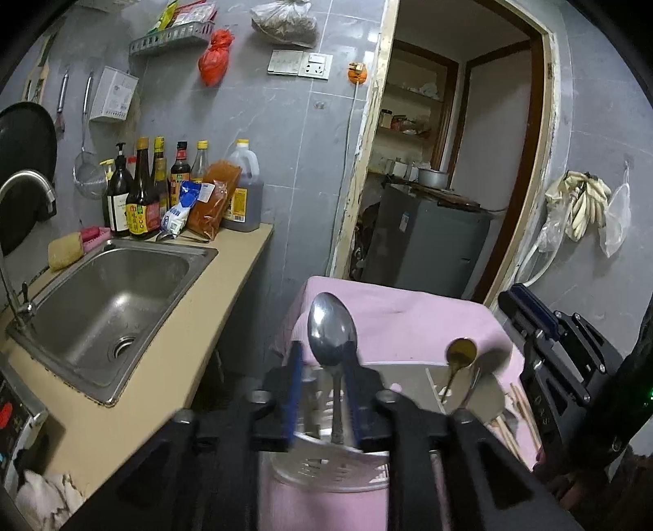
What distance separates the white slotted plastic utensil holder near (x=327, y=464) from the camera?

136 mm.

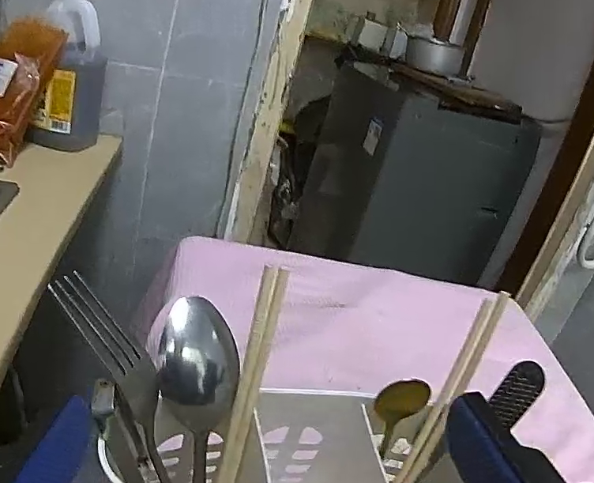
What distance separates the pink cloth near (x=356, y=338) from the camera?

463 mm.

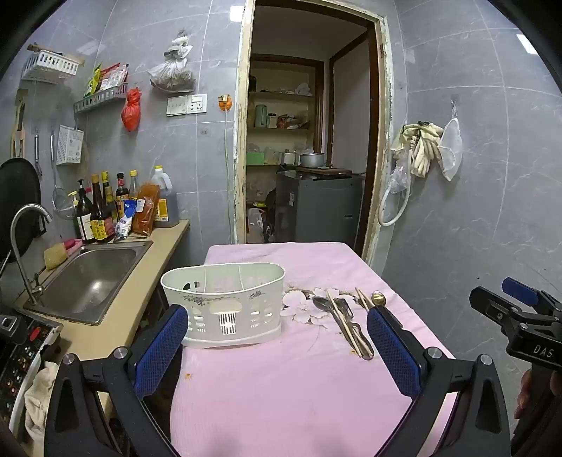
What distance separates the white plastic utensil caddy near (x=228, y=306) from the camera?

291 mm.

